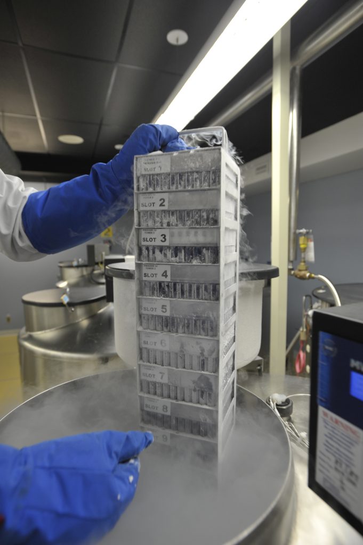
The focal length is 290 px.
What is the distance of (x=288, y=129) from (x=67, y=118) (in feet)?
7.06

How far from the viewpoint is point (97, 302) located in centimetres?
187

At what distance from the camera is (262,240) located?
9.57 ft

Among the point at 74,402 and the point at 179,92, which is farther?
the point at 179,92

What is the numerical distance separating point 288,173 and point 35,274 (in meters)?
4.38

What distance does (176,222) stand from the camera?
0.47 meters

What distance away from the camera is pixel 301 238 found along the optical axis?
4.43 ft

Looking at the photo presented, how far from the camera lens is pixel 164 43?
1642 millimetres

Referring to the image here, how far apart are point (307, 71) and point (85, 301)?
1.87m

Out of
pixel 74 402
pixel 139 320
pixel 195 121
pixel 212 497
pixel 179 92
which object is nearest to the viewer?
pixel 212 497

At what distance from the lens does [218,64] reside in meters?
1.35

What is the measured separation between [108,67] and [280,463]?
7.29 feet

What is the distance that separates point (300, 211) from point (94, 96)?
5.79 feet

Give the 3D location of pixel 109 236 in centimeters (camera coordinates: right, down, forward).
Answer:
(-63, -32, 254)

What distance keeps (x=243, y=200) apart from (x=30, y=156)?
13.3ft

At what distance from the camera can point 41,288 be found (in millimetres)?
4676

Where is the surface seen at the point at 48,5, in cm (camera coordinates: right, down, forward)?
(-62, -125, 136)

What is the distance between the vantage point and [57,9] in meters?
1.38

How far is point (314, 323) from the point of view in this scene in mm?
361

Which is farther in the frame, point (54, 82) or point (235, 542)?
point (54, 82)

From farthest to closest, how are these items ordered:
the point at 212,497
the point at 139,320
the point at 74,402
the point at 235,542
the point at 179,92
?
the point at 179,92
the point at 74,402
the point at 139,320
the point at 212,497
the point at 235,542

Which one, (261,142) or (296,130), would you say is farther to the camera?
(261,142)

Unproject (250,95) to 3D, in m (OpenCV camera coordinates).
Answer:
(0.39, -1.00, 1.64)
